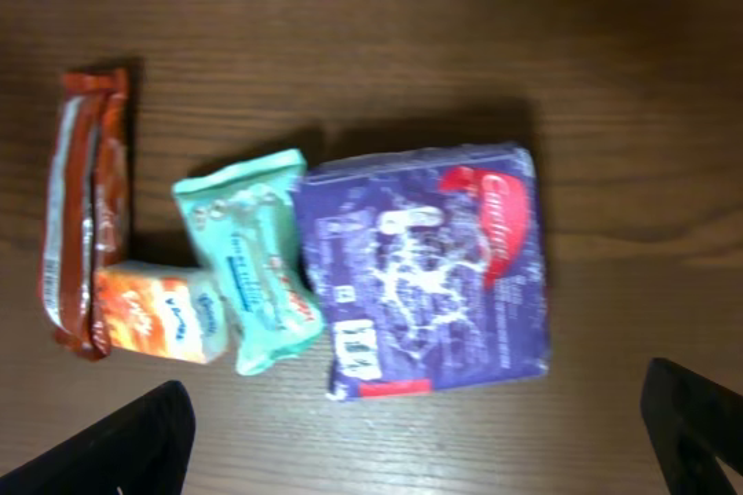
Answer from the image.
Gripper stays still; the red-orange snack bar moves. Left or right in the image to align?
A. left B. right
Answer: B
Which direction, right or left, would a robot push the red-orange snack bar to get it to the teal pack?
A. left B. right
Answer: B
